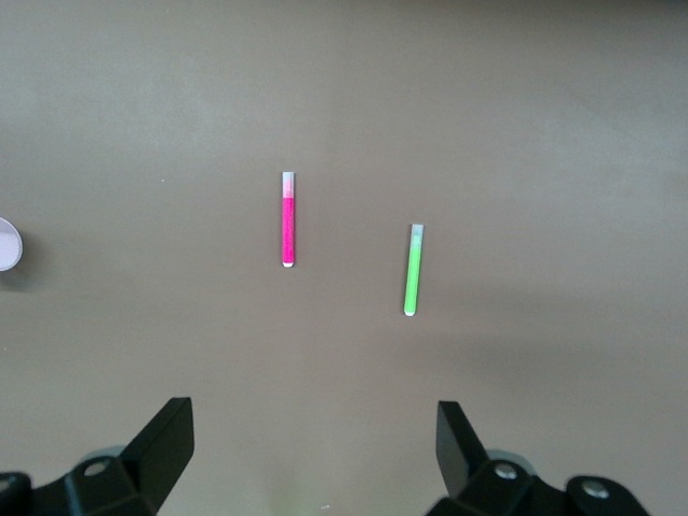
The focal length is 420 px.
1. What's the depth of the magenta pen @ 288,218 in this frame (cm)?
58.7
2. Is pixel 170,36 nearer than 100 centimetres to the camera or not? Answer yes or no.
yes
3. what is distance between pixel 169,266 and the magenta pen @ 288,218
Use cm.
18.9
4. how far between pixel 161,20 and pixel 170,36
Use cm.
2.1
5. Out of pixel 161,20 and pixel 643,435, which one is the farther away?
pixel 643,435
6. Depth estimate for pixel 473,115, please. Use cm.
56.4
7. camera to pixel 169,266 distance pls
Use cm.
60.4
